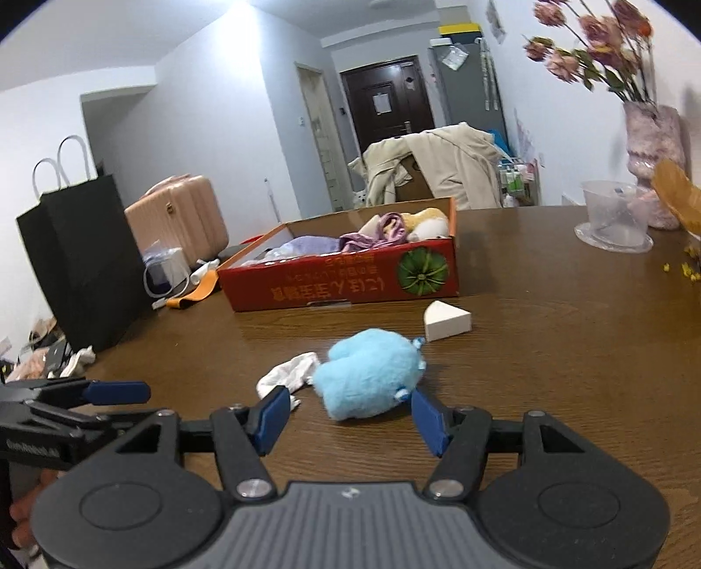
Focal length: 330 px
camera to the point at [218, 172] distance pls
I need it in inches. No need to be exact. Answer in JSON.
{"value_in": 118}
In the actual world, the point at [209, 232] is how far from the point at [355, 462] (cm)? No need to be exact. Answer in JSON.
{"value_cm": 73}
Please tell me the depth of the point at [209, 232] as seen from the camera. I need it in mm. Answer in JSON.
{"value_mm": 773}
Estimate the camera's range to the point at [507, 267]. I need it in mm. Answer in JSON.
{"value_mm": 391}
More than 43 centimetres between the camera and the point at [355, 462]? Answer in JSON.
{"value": false}
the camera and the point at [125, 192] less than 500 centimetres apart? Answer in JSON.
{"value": true}
